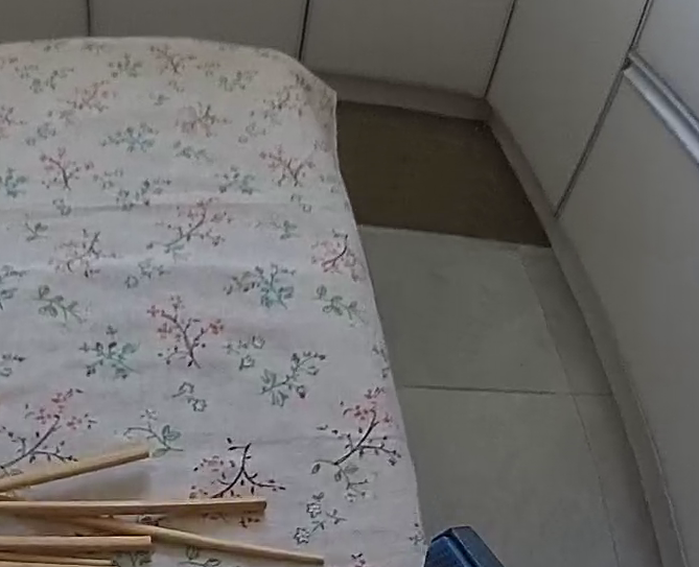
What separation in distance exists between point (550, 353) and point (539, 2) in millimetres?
636

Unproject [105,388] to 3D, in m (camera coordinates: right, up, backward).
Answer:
(-0.154, -0.067, -0.382)

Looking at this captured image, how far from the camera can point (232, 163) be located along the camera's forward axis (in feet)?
1.89

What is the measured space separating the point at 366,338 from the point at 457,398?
17.42 inches

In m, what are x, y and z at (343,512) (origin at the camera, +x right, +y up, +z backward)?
(0.000, -0.135, -0.367)

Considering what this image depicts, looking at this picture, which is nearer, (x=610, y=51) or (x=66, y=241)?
(x=66, y=241)

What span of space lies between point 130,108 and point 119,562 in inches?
17.95

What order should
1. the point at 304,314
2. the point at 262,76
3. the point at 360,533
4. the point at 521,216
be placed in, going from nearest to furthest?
the point at 360,533
the point at 304,314
the point at 262,76
the point at 521,216

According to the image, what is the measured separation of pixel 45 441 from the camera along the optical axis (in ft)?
1.14

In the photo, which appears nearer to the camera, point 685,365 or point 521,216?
point 685,365

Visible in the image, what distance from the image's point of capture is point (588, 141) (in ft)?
3.23

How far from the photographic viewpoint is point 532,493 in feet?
2.61

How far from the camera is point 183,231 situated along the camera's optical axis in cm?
50.2

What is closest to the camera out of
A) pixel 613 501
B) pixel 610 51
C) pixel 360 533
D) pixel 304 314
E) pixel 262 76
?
pixel 360 533

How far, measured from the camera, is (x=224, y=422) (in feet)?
1.28

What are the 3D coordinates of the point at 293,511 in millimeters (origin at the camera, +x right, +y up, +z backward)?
(-29, -133, -360)

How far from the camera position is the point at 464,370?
91.0 cm

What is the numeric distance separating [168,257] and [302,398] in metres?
0.15

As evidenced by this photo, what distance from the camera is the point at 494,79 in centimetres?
130.5

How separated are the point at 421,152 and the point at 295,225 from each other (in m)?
0.80

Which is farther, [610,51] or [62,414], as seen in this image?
[610,51]

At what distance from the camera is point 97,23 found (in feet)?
3.54

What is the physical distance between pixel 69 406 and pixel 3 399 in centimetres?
4.4
